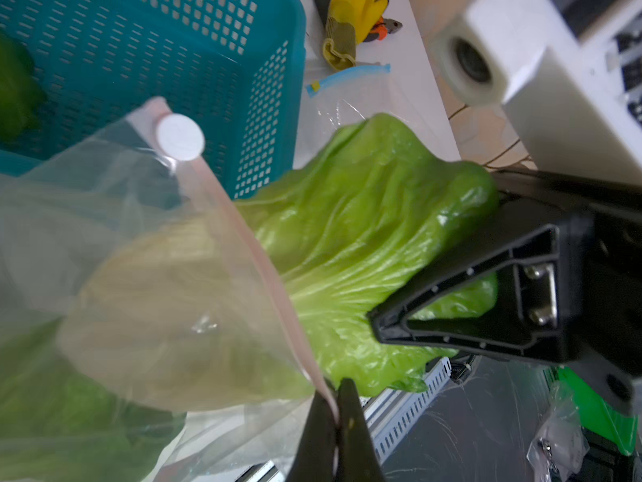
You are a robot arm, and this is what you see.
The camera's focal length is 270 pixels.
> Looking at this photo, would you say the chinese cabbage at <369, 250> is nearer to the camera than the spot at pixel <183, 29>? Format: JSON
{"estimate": true}
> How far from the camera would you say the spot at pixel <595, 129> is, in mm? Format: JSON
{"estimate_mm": 88}
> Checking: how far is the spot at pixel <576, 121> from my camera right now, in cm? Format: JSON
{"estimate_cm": 9.2}
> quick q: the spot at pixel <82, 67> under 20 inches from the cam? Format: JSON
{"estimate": true}
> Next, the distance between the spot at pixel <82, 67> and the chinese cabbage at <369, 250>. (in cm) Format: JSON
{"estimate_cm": 36.5}
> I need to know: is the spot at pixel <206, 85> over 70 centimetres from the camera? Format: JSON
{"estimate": false}
